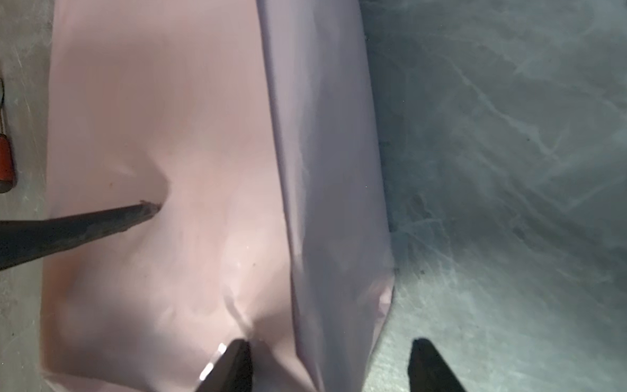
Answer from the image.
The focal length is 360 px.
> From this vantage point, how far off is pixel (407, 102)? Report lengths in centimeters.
15.0cm
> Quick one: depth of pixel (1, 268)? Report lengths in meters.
0.100m
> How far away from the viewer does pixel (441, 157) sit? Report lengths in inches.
5.6in
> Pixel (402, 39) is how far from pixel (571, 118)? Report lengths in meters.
0.071m
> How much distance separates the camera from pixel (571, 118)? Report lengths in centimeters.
11.7cm
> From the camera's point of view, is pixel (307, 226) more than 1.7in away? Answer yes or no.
yes
